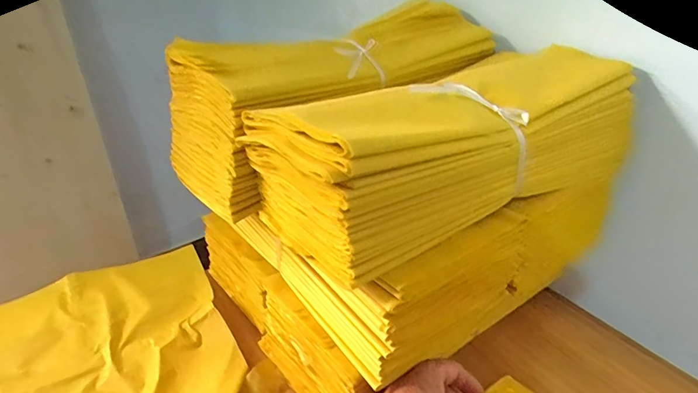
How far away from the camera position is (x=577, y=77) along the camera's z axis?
1.299ft

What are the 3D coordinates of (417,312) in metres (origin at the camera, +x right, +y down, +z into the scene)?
(0.047, 0.080, 0.316)

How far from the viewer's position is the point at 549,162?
378 mm

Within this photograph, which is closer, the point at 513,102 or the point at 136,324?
the point at 513,102

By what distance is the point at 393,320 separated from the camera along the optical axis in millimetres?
304

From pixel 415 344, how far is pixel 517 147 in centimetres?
16.5

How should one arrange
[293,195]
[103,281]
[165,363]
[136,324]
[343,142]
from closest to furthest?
[343,142], [293,195], [165,363], [136,324], [103,281]

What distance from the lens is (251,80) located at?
1.225ft

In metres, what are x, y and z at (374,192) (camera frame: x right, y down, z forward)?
(0.015, -0.002, 0.274)

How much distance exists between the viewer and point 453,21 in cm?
50.9

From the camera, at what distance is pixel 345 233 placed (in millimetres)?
279

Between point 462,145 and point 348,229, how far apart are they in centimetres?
10.0

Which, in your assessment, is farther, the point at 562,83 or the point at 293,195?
the point at 562,83

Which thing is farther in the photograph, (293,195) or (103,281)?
(103,281)

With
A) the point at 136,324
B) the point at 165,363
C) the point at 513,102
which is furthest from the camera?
the point at 136,324

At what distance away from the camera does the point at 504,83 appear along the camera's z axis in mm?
389

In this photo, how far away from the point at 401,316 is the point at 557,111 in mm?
207

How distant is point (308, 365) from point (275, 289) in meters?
0.075

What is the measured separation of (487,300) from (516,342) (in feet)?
0.400

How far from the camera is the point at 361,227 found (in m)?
0.282

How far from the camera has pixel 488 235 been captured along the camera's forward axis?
337 millimetres

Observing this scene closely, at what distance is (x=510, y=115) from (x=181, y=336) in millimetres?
381

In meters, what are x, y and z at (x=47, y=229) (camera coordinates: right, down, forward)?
(-0.690, 0.075, 1.046)
